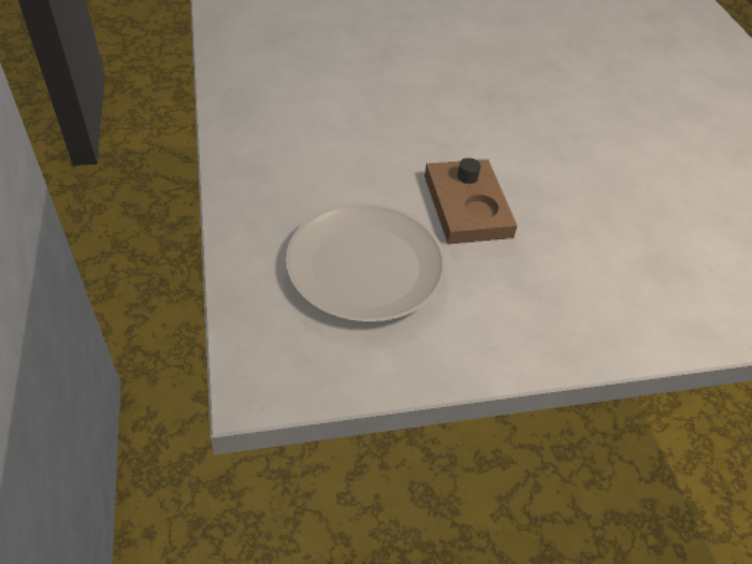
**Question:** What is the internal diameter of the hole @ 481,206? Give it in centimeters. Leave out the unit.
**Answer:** 3.2

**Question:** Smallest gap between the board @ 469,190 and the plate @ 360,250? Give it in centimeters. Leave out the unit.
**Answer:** 1.2

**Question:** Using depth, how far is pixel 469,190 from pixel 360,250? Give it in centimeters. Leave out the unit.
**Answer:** 12.6

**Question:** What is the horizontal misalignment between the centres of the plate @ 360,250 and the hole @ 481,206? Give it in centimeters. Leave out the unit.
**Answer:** 12.8

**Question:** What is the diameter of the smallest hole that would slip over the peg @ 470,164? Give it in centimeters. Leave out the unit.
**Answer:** 2.1

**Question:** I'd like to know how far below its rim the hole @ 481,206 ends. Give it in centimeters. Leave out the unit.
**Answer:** 0.9

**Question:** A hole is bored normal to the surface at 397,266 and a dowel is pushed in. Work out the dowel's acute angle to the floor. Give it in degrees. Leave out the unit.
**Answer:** 90

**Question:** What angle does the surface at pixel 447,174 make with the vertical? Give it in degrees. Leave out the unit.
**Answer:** 90

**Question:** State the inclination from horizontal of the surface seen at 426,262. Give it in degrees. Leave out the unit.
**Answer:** 22

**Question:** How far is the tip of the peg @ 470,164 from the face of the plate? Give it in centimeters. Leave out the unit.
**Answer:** 1.5

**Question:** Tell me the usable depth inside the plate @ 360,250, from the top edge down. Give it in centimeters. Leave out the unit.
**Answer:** 0.9

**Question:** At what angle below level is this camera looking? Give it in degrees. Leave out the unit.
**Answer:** 49

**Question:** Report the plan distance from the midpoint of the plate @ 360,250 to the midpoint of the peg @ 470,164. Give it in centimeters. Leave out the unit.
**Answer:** 14.6

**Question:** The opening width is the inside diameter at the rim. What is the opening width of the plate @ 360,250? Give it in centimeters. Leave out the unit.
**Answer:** 13.4

